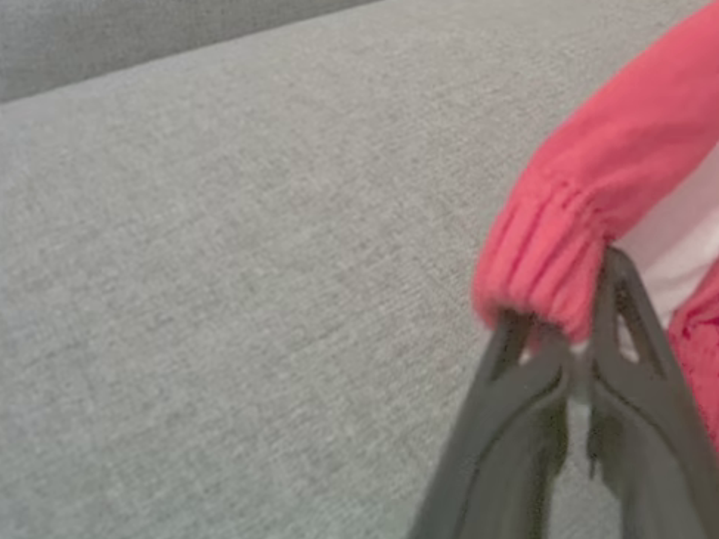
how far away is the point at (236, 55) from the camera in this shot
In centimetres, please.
About 27.3 cm.

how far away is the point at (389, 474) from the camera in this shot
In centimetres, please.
About 15.0 cm.

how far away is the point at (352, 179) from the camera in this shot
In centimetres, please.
About 21.2 cm.

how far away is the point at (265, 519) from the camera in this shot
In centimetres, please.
About 14.8 cm.

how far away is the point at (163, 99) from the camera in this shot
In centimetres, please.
About 25.4 cm.

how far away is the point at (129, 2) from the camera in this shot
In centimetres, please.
About 39.2 cm.

